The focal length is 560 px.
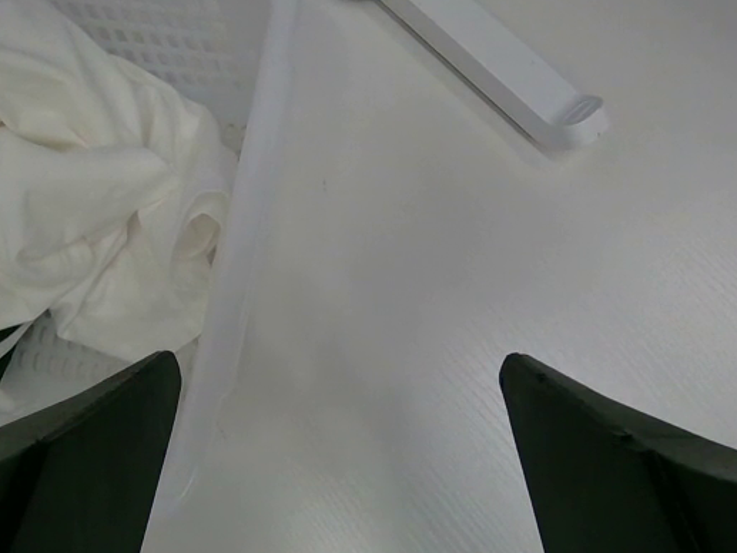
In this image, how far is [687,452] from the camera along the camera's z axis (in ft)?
0.272

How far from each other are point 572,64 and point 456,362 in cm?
19.2

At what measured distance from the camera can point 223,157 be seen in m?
0.281

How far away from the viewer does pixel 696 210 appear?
318 mm

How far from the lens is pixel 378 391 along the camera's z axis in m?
0.309

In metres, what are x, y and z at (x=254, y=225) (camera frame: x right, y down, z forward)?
(-0.047, -0.021, 0.230)

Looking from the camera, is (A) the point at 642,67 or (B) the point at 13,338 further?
(A) the point at 642,67

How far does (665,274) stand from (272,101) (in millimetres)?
230

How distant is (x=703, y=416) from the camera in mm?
295

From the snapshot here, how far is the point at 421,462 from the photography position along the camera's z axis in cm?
29.9

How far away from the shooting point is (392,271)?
32.2 centimetres

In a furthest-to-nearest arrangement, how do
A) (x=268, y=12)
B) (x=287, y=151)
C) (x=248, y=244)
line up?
(x=287, y=151)
(x=268, y=12)
(x=248, y=244)

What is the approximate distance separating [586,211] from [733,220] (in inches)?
3.15

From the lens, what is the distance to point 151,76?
325mm

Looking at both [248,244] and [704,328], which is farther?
[704,328]

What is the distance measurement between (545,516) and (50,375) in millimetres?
299

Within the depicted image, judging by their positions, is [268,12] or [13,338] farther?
[13,338]

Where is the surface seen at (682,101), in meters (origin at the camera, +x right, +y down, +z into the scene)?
(0.183, -0.102, 0.331)

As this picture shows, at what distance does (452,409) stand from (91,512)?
0.232 metres

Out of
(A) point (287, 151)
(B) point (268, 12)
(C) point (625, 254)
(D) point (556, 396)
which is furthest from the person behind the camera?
(A) point (287, 151)

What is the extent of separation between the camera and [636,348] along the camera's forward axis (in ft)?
0.998

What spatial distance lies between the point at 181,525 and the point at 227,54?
26.1 cm

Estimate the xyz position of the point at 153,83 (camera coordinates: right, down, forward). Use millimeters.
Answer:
(-126, -113, 323)
